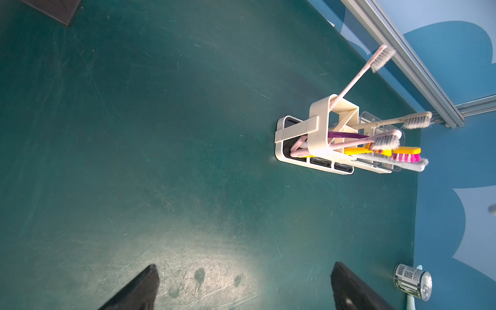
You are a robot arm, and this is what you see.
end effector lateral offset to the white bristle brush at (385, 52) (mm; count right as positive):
152
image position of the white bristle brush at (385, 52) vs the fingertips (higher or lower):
higher
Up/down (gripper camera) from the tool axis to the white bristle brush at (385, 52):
up
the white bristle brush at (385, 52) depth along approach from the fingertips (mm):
159
